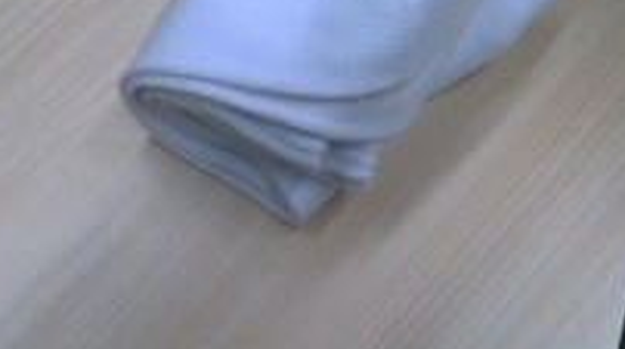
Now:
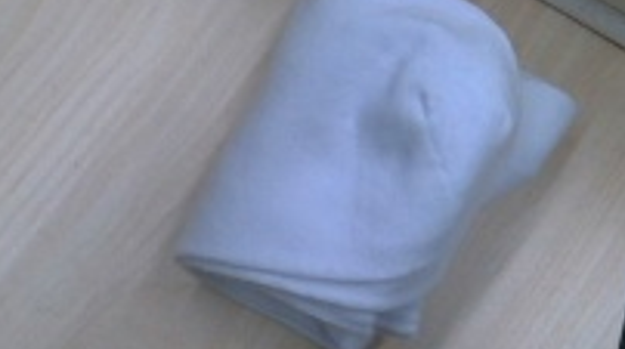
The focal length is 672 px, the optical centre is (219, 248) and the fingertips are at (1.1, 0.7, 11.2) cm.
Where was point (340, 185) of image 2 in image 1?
[300, 2]
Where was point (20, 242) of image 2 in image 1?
out of view
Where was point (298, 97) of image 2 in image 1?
out of view
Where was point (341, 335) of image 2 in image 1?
[290, 184]
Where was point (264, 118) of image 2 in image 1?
out of view
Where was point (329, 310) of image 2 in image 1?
[275, 134]
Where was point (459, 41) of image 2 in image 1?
out of view
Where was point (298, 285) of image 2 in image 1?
[244, 100]
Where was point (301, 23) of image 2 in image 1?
out of view
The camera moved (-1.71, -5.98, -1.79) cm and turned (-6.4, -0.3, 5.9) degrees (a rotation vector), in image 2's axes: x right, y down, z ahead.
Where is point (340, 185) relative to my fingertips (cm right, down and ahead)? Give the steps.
In image 1: (300, 2)
Lens distortion: small
Without the rotation = (300, 2) rotated by (6.4, 0.3, -5.9) degrees = (277, -95)
Shift in y = -95 - 185 = -280 px
Pixels from centre = -95 - 248 = -343 px
Depth = (focal length × move down - pixels from centre × move ahead) / shift = (672 × (-5.98) - (-343) × (-1.79)) / (-280) = (-4018.56 - 613.97) / (-280) = -4632.53 / (-280) = 16.5 cm
Right of the camera = (x - centre x) × depth / focal length = (340 - 219) × 16.5 / 672 = 3.0 cm
Down from the camera = (y - centre y) × depth / focal length = (185 - 248) × 16.5 / 672 = -1.5 cm
Offset = (right, down, depth) - fingertips = (3.0, -1.5, 16.5) - (1.1, 0.7, 11.2) = (1.9, -2.2, 5.3) cm
Is that point where the fingertips would close? no
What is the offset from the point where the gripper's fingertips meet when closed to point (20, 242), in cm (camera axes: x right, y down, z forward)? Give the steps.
In image 1: out of view, so can't triangulate
Depth ≈ 21.2 cm
Right of the camera = (x - centre x) × depth / focal length = (20 - 219) × 21.2 / 672 = -6.3 cm
Down from the camera = (y - centre y) × depth / focal length = (242 - 248) × 21.2 / 672 = -0.2 cm
Offset = (right, down, depth) - fingertips = (-6.3, -0.2, 21.2) - (1.1, 0.7, 11.2) = (-7.4, -0.9, 10.0) cm
Is that point where the fingertips would close? no
